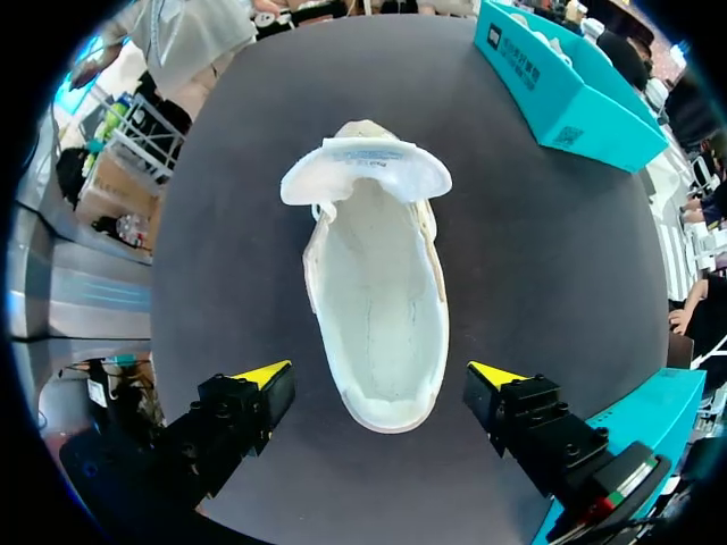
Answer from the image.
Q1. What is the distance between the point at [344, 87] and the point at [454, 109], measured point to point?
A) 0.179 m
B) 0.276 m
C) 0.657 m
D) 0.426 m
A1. A

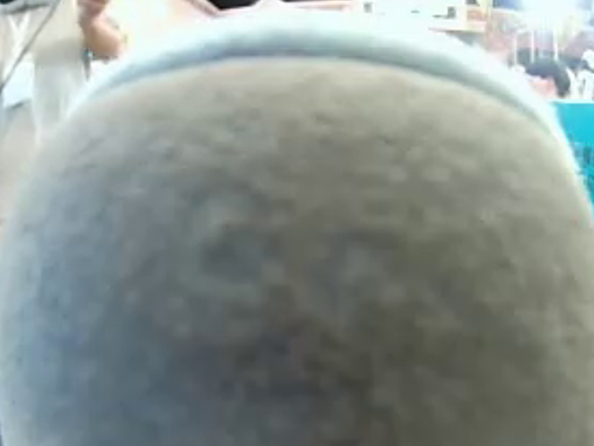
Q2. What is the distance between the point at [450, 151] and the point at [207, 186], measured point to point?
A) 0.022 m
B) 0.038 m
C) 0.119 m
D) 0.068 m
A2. A

